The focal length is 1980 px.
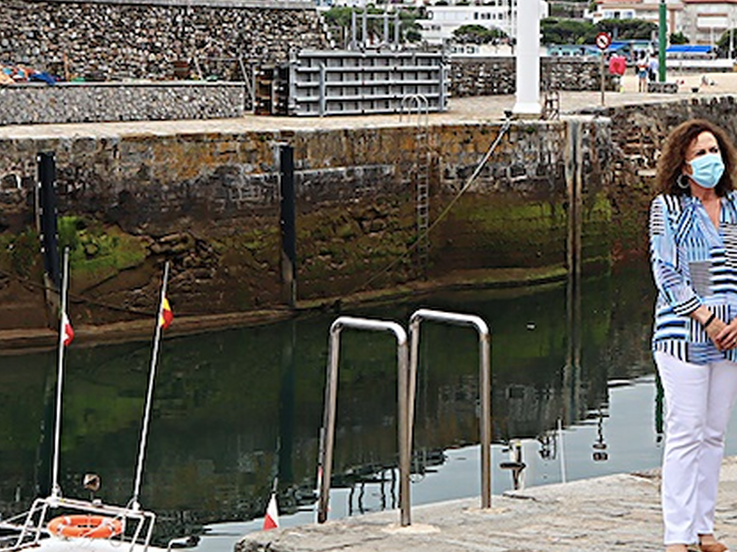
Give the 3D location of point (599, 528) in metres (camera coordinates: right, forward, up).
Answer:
(0.87, 7.44, -0.95)

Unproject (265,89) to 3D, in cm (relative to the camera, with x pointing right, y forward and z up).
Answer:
(-157, 3022, 284)

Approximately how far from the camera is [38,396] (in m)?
20.3

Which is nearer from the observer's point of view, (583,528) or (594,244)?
(583,528)

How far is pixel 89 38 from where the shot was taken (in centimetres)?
3395

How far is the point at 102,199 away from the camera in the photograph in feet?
78.6

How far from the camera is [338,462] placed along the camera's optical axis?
17.8 m

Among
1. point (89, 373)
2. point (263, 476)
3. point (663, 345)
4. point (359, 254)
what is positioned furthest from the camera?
point (359, 254)

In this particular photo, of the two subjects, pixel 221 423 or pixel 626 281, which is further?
pixel 626 281

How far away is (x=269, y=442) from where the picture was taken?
18770mm

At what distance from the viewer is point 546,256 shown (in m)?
28.3

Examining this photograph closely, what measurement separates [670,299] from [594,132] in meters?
23.2

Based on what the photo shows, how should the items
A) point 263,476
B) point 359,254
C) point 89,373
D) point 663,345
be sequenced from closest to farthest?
point 663,345 < point 263,476 < point 89,373 < point 359,254

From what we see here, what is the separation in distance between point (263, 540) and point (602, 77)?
3479 centimetres

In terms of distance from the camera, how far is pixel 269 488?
17068mm

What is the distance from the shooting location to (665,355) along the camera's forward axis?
665 centimetres

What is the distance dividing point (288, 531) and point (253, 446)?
37.3 feet

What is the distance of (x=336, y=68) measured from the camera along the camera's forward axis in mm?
29488

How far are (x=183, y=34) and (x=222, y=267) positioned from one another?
11.7 m

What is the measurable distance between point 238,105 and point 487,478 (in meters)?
22.9

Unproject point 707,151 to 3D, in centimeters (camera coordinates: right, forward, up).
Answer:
(114, 658, 42)

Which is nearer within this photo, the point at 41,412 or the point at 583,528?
the point at 583,528

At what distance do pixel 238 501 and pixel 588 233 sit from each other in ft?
44.8
